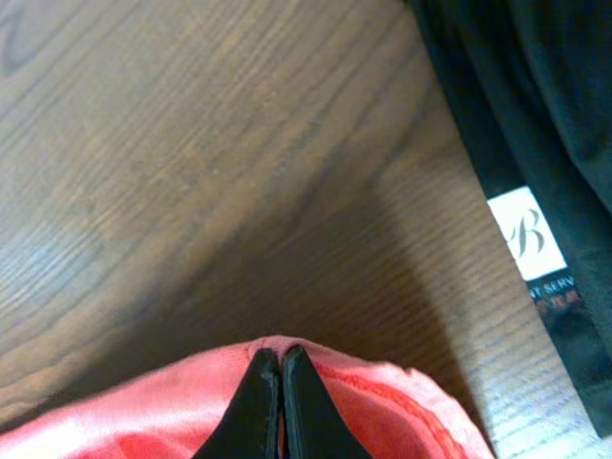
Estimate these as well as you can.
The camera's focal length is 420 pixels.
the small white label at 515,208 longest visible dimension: 4 centimetres
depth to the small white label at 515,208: 17 centimetres
